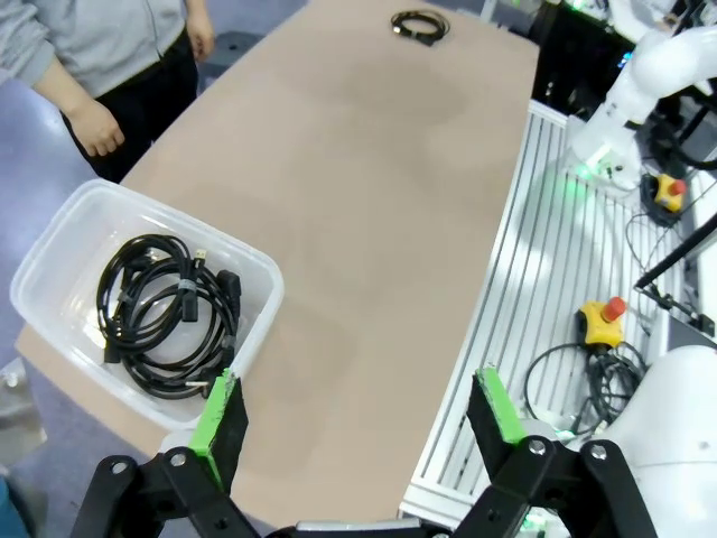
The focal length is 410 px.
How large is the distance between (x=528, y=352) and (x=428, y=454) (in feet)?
0.855

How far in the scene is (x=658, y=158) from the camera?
6.470 feet

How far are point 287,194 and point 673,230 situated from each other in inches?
39.91

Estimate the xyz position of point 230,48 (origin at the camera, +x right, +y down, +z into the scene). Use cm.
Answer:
(-53.8, -97.3, 148.1)

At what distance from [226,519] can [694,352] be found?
442 mm

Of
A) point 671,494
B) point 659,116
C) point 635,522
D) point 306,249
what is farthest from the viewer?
point 659,116

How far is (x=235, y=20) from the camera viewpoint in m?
2.192

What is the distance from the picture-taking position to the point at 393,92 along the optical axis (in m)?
0.736

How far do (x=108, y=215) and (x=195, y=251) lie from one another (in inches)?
6.16

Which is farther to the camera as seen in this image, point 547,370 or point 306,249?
point 547,370

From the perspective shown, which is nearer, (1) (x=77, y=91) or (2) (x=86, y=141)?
(1) (x=77, y=91)

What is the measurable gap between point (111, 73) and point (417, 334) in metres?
0.781

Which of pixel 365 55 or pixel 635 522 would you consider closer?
pixel 635 522

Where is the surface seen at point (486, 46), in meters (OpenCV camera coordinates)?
(0.323, -0.574, 0.860)

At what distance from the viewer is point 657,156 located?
197.8 centimetres

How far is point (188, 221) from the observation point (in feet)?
1.463

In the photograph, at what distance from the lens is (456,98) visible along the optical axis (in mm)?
749

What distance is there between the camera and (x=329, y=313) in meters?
0.532

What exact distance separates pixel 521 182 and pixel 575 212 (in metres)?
0.148

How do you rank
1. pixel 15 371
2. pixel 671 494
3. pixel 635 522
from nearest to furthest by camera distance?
pixel 635 522
pixel 671 494
pixel 15 371

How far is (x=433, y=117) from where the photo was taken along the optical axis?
0.715 meters

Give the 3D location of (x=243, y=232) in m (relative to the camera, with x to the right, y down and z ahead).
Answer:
(-0.164, -0.065, 0.571)

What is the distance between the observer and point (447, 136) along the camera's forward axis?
69.5 cm
